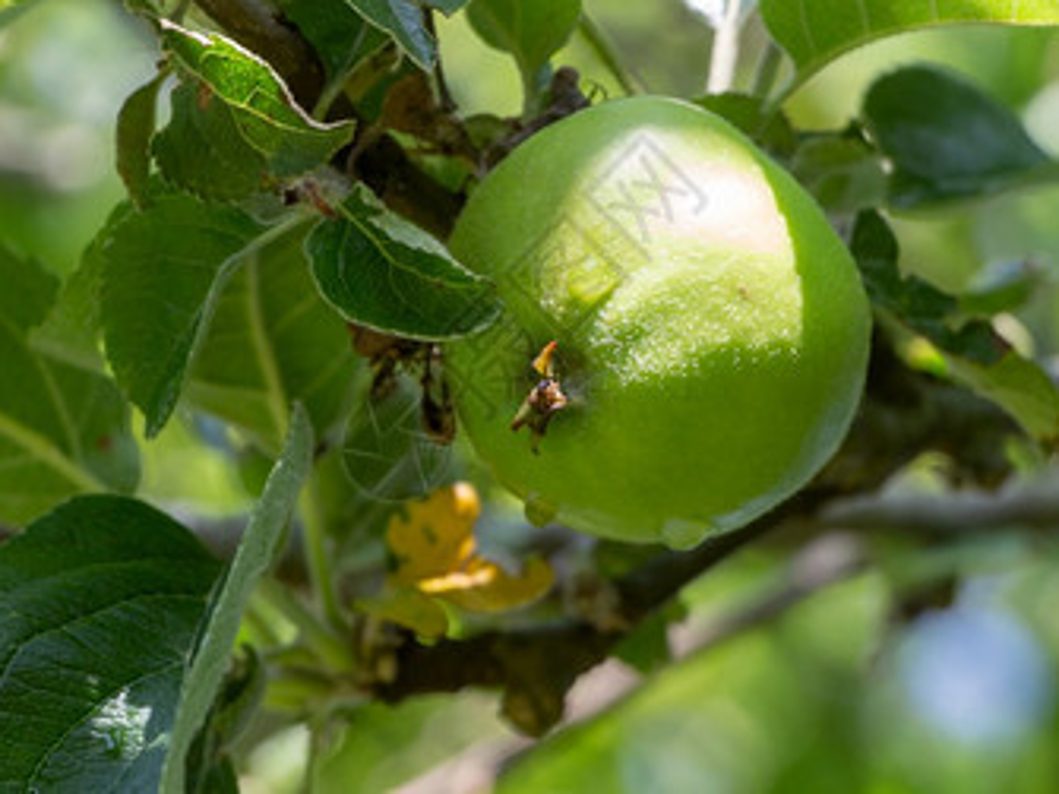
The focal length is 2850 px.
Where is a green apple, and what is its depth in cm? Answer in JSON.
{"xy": [655, 327], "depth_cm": 38.1}
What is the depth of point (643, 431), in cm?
38.1
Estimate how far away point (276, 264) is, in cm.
47.3
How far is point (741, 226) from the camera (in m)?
0.39
